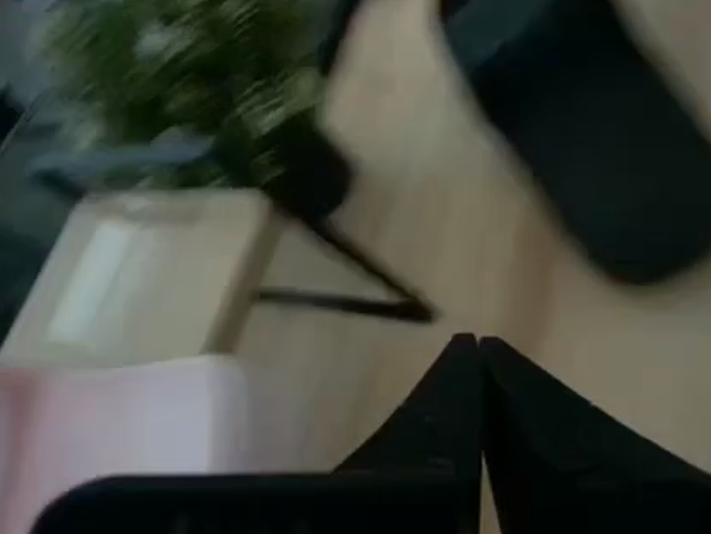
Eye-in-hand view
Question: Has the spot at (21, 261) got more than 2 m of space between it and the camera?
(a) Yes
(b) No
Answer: (a)

